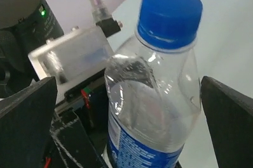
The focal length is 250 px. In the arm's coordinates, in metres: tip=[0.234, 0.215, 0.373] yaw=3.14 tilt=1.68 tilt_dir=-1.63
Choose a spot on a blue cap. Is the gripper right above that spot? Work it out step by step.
Blue cap: at (170, 16)
Spot straight below the gripper: (127, 82)
Gap right in the image ≈ 0.041 m
Gap up in the image ≈ -0.008 m (as if seen from straight overhead; perspective puts the point's pixel above the landing spot)
Image right, in the arm's axes = (cos(yaw), sin(yaw)) = (cos(3.14), sin(3.14)) = (-1.000, 0.002)
Image up, in the arm's axes = (-sin(yaw), cos(yaw)) = (-0.002, -1.000)
Move = gap right × image right + gap up × image up = 0.041 × (-1.000, 0.002) + (-0.008) × (-0.002, -1.000) = (-0.041, 0.008) m
New position = tip + move = (0.234, 0.215) + (-0.041, 0.008) = (0.193, 0.223) m
Length of the move = √((-0.041)² + 0.008²) = 0.042 m
Lined up (within 0.02 m)? 0.042 ≥ 0.02, so no
